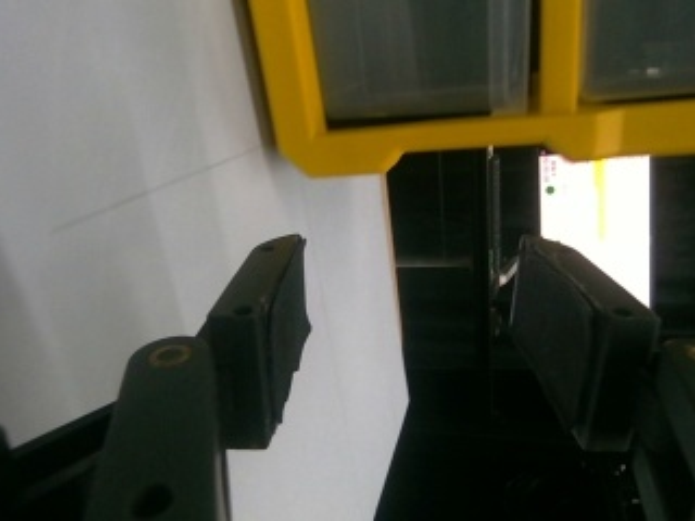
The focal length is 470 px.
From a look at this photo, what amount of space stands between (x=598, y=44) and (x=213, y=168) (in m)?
0.136

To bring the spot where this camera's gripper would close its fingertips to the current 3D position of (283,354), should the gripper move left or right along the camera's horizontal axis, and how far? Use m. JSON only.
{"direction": "left", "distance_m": 0.026}

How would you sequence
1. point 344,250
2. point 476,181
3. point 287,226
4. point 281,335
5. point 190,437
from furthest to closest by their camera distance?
point 476,181 → point 344,250 → point 287,226 → point 281,335 → point 190,437

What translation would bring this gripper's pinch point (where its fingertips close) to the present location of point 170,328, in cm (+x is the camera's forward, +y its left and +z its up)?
(3.4, 6.8, -1.4)

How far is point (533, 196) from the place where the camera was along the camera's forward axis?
5.329 feet

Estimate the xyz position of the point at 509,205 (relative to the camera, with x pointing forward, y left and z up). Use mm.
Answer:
(1650, -577, 197)

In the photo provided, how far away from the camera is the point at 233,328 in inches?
2.85

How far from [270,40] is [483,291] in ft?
3.649

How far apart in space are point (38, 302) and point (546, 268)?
107 mm

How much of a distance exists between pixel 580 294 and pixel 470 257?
1551 mm

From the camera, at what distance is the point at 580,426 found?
7.7cm

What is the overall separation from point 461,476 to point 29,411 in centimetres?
131.3

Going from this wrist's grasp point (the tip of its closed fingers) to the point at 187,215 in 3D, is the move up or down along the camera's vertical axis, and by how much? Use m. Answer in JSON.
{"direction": "up", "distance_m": 0.021}

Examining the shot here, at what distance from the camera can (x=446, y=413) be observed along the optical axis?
1240mm

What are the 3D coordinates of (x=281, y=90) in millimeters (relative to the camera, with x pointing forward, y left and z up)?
(180, 25, 65)

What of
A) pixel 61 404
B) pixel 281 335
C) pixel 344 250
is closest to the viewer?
pixel 281 335

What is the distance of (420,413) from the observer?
125.1 centimetres

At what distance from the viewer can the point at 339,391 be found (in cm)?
28.4

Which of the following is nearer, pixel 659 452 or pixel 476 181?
pixel 659 452

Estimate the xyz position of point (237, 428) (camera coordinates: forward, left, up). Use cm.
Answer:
(7.7, 1.8, -2.7)

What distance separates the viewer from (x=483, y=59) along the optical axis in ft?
0.535

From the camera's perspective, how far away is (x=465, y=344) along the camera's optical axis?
2001 mm

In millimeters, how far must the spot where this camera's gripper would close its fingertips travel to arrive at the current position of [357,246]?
208

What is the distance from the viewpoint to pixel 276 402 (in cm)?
8.0

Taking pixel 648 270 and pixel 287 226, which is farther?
pixel 648 270

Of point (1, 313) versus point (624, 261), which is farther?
point (624, 261)

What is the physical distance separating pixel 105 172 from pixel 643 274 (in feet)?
5.720
